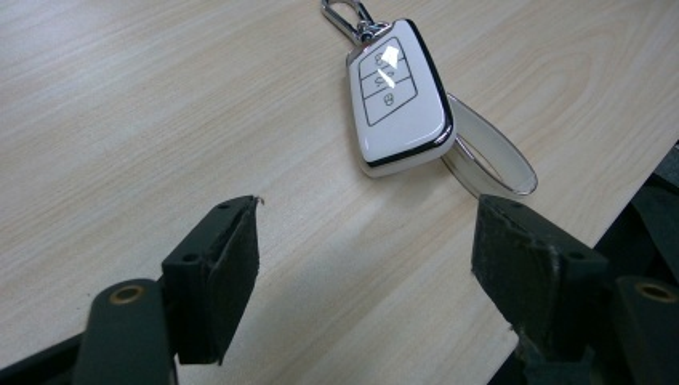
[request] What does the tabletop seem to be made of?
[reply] It seems to be made of wood or a wood-look laminate.
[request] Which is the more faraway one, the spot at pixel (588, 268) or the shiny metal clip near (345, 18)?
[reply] the shiny metal clip near (345, 18)
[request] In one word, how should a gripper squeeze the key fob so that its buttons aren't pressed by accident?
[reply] Gently
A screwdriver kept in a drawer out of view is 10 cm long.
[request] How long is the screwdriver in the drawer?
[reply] The screwdriver is 10 cm long.
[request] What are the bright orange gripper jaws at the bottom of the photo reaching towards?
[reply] The jaws are black, not orange.
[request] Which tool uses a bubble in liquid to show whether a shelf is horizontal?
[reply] A spirit level
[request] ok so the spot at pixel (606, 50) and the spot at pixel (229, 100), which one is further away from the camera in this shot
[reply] the spot at pixel (606, 50)
